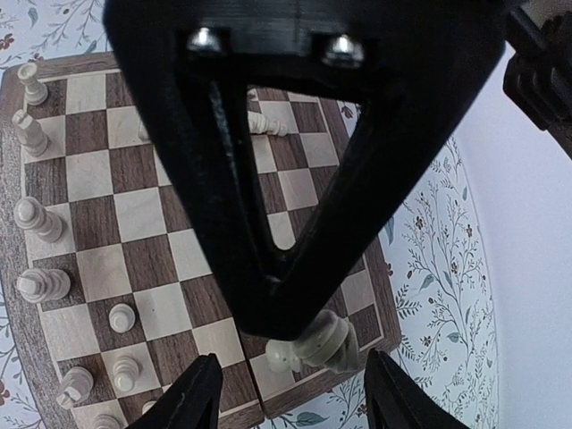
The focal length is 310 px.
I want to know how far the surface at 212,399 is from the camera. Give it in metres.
0.086

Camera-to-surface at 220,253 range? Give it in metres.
0.062

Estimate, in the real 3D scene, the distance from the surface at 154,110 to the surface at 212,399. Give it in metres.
0.088

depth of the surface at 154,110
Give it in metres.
0.048

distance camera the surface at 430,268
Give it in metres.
0.325

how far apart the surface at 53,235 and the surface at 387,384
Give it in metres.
0.178

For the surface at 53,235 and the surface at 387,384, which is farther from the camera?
surface at 53,235

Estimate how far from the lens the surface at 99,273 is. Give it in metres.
0.154

